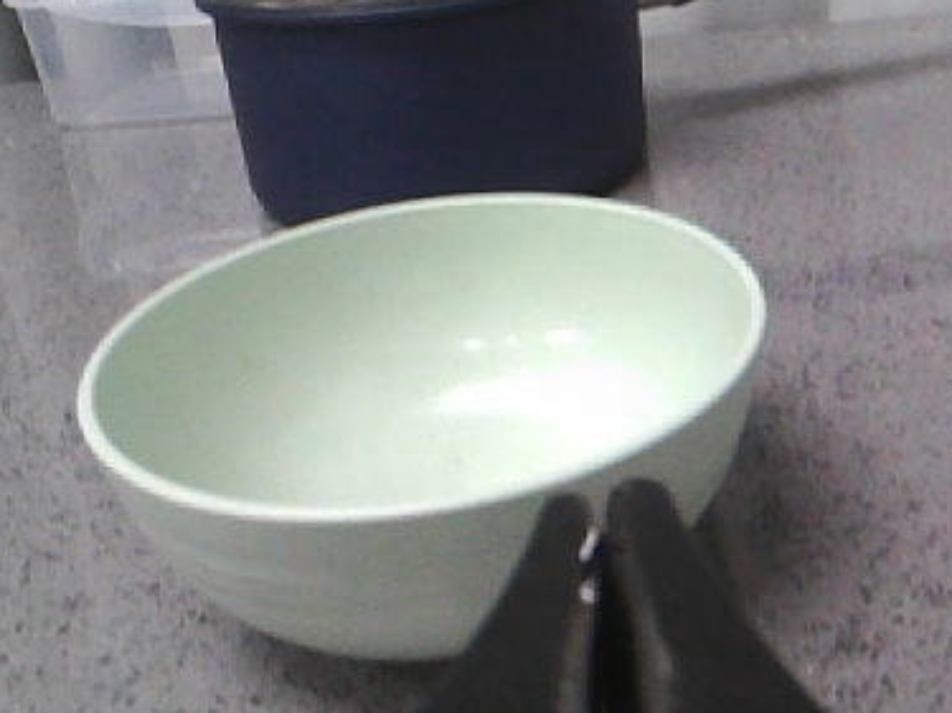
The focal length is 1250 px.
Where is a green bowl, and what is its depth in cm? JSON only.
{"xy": [338, 422], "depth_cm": 30.2}
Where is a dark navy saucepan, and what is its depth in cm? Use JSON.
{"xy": [425, 44], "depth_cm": 41.1}
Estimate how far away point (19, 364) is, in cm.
38.4
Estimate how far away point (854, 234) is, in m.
0.413
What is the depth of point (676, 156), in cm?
50.1
